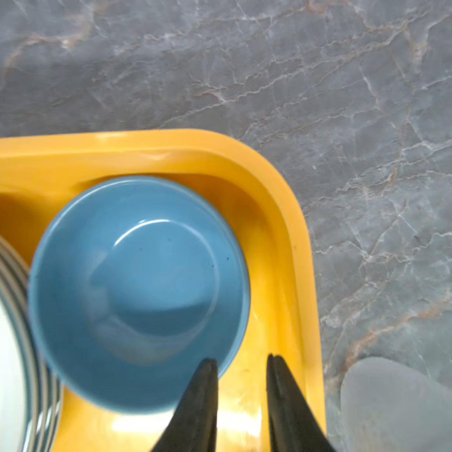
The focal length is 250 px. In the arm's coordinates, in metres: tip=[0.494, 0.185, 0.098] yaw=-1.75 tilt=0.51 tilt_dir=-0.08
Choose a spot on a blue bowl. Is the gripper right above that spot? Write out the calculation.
Blue bowl: pixel (138, 293)
Going straight down, the gripper lands at: (241, 332)
Gap right in the image ~ -0.066 m
Gap up in the image ~ 0.012 m
Image right, in the arm's axes = (cos(yaw), sin(yaw)) = (cos(-1.75), sin(-1.75)) = (-0.178, -0.984)
Image up, in the arm's axes = (-sin(yaw), cos(yaw)) = (0.984, -0.178)
Move = gap right * image right + gap up * image up = -0.066 * (-0.178, -0.984) + 0.012 * (0.984, -0.178) = (0.024, 0.063) m
Target = tip + move = (0.494, 0.185) + (0.024, 0.063) = (0.518, 0.248) m
Distance to move = sqrt(0.024**2 + 0.063**2) = 0.067 m
Lined up (within 0.02 m)? 0.067 >= 0.02, so no
